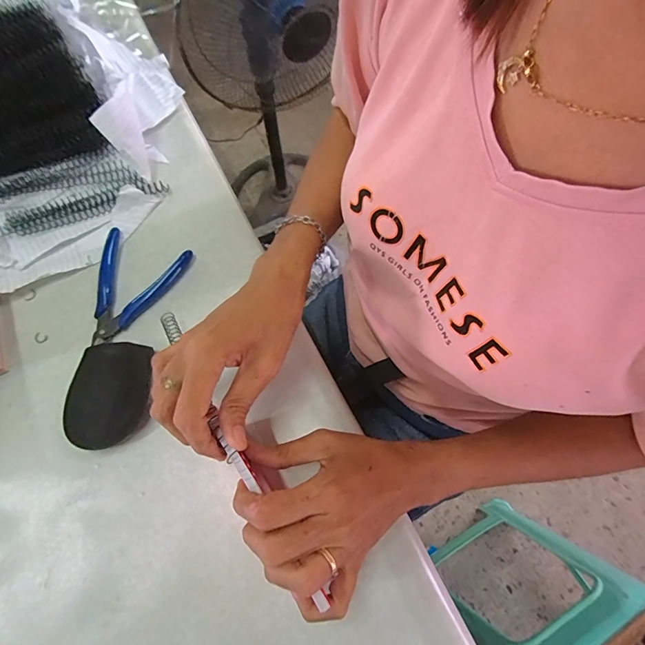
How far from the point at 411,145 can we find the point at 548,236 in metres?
0.092

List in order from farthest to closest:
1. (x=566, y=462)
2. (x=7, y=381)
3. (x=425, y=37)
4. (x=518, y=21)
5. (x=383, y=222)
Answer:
(x=7, y=381), (x=566, y=462), (x=383, y=222), (x=425, y=37), (x=518, y=21)

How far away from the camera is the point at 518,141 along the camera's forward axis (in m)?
0.185

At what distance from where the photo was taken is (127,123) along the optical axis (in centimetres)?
38.7

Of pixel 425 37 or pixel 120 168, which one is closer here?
pixel 425 37

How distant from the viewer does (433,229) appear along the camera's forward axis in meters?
0.247

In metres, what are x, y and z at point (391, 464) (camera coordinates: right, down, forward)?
(0.051, 0.104, 0.291)

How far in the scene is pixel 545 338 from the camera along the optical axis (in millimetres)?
217

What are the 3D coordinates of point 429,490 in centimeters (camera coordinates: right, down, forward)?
(8.0, 12.5, 29.6)

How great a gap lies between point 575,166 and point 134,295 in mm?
360

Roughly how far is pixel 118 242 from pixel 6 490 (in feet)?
0.779

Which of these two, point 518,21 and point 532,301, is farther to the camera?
point 532,301

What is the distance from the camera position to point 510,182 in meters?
0.195

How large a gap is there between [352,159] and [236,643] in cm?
36.3

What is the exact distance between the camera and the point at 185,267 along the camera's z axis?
1.286ft

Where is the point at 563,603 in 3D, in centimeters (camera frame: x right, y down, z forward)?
(54.9, 64.1, 90.6)

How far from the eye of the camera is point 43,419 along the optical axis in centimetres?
34.6

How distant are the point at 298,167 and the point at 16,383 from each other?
1.166 meters

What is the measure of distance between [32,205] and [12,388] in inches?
7.62

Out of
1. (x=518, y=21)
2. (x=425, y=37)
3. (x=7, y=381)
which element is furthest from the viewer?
(x=7, y=381)

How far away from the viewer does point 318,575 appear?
9.08 inches

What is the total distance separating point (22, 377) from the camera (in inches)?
14.21
